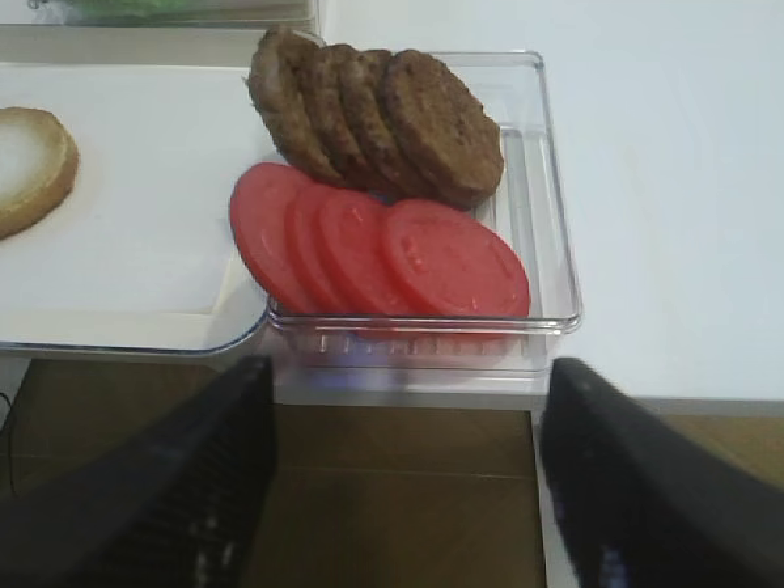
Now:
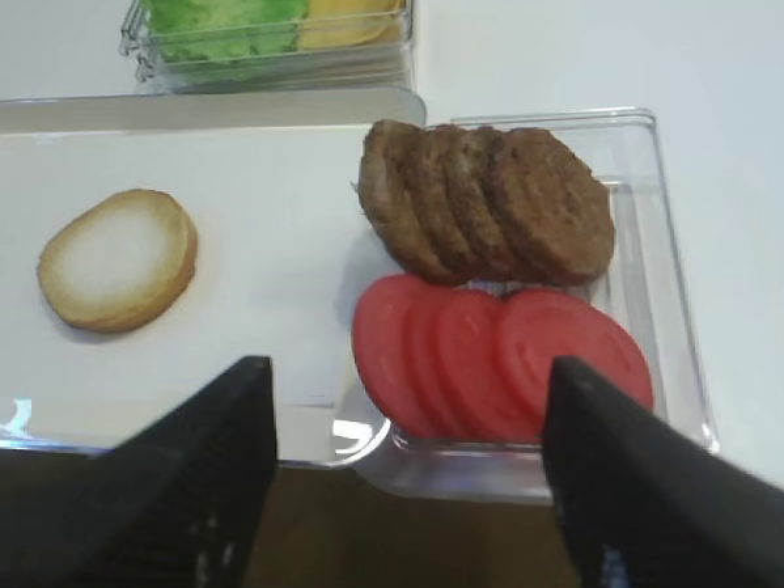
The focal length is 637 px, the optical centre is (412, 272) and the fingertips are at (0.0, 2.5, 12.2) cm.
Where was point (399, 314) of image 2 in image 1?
[282, 198]
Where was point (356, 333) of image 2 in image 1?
[235, 208]
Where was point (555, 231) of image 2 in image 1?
[445, 143]
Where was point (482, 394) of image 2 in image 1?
[363, 274]
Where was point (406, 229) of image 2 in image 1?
[295, 123]
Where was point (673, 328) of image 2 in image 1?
[552, 247]
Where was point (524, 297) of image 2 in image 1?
[411, 204]
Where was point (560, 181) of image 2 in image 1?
[453, 108]
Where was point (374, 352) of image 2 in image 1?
[254, 224]
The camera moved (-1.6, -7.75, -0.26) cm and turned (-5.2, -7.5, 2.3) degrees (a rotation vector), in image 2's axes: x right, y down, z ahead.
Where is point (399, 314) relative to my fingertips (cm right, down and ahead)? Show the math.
In image 1: (282, 198)
Lens distortion: small
With the camera's turn undone = (282, 198) rotated by (5.2, 7.5, -2.3) degrees = (362, 144)
Parallax in y = 144 - 314 = -170 px
Pixels from centre = 144 - 272 = -128 px
Depth = (focal length * move down - pixels from centre * move ahead) / parallax = (637 * (-7.75) - (-128) * (-0.26)) / (-170) = (-4936.75 - 33.28) / (-170) = -4970.03 / (-170) = 29.2 cm
Right of the camera = (x - centre x) * depth / focal length = (399 - 412) * 29.2 / 637 = -0.6 cm
Down from the camera = (y - centre y) * depth / focal length = (314 - 272) * 29.2 / 637 = 1.9 cm
Offset = (right, down, depth) - fingertips = (-0.6, 1.9, 29.2) - (0.0, 2.5, 12.2) = (-0.6, -0.6, 17.0) cm
Between the fingers? no
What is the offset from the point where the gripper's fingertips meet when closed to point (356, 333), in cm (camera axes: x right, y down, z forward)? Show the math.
In image 1: (235, 208)
Lens distortion: small
With the camera's turn undone = (235, 208) rotated by (5.2, 7.5, -2.3) degrees = (317, 157)
Parallax in y = 157 - 333 = -176 px
Pixels from centre = 157 - 272 = -115 px
Depth = (focal length * move down - pixels from centre * move ahead) / parallax = (637 * (-7.75) - (-115) * (-0.26)) / (-176) = (-4936.75 - 29.9) / (-176) = -4966.65 / (-176) = 28.2 cm
Right of the camera = (x - centre x) * depth / focal length = (356 - 412) * 28.2 / 637 = -2.5 cm
Down from the camera = (y - centre y) * depth / focal length = (333 - 272) * 28.2 / 637 = 2.7 cm
Offset = (right, down, depth) - fingertips = (-2.5, 2.7, 28.2) - (0.0, 2.5, 12.2) = (-2.5, 0.2, 16.0) cm
Between the fingers? no
